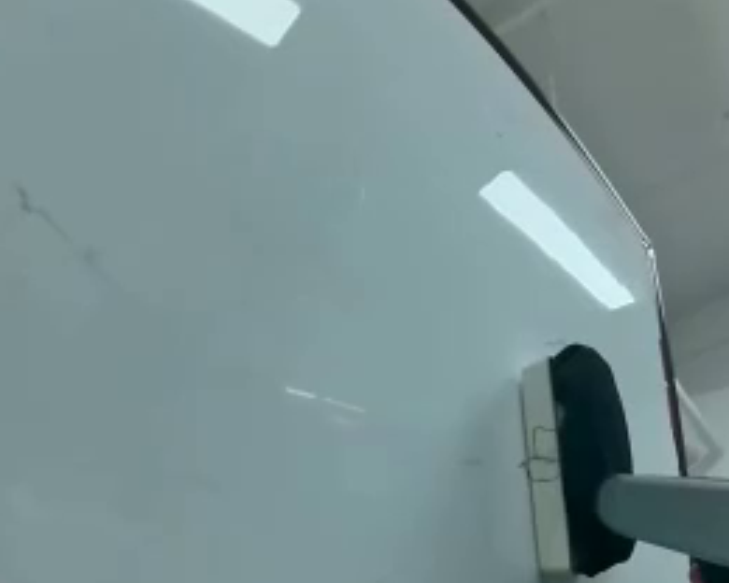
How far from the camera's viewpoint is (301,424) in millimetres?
142

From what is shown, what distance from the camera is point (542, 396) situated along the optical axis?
0.631ft

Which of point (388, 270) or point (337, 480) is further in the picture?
point (388, 270)

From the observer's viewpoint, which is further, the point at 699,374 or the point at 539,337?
the point at 699,374

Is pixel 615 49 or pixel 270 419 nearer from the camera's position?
pixel 270 419

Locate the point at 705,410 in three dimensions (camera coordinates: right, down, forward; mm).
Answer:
(2399, 738, 2299)

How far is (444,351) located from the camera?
0.195m

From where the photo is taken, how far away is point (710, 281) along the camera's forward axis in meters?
2.575

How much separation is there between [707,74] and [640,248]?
6.503 ft

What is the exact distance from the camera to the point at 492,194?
284 millimetres

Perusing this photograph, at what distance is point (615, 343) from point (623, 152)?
2311 mm

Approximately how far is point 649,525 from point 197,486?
158 millimetres

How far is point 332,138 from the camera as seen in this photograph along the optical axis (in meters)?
0.210

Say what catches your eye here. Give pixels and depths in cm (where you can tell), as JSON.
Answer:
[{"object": "whiteboard", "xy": [88, 290]}, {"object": "eraser", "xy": [576, 466], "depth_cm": 16.5}]

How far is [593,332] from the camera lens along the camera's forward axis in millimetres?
306

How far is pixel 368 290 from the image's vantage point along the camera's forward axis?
185 mm

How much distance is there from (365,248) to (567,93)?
2274 mm

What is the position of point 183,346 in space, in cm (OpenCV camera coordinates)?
(-5.3, 1.3, 13.3)
